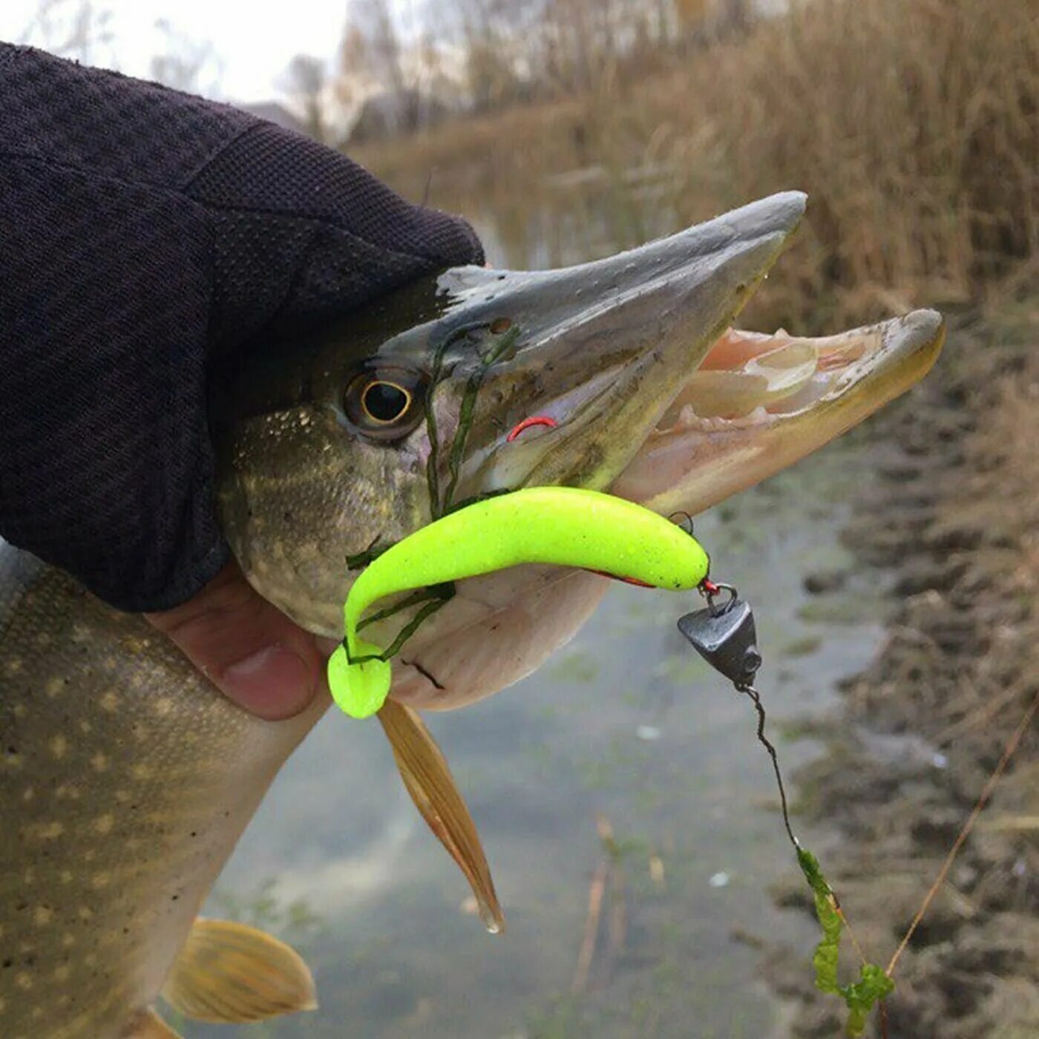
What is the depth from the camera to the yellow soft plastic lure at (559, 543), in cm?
20.2
